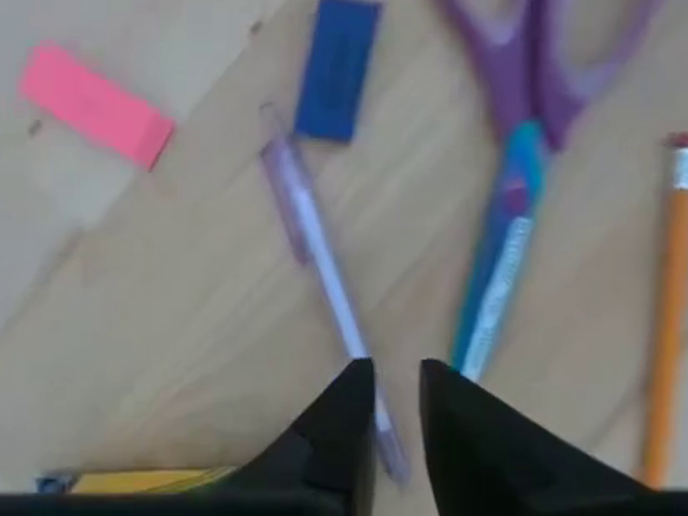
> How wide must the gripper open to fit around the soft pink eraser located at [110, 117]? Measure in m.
0.019m wide.
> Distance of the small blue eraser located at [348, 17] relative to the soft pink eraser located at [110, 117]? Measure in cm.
It comes to 8.7cm.
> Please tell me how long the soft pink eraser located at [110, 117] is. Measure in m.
around 0.051m
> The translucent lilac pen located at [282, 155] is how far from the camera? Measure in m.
Around 0.189m.
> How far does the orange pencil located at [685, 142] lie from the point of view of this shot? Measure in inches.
I'd estimate 7.5in.
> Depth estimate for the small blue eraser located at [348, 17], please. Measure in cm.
Maybe 17.9cm.
